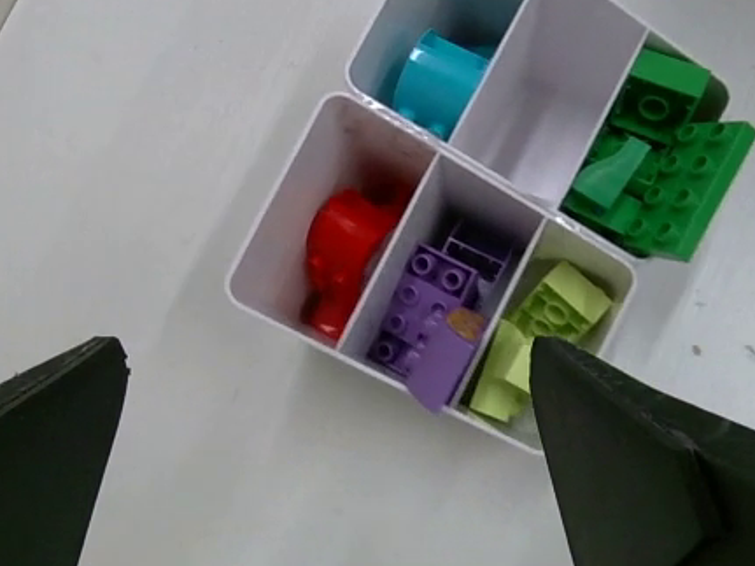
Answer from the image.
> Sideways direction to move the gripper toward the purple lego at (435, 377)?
Right.
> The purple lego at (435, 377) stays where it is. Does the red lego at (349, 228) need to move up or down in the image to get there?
Down.
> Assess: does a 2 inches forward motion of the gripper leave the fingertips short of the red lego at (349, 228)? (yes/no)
Yes.
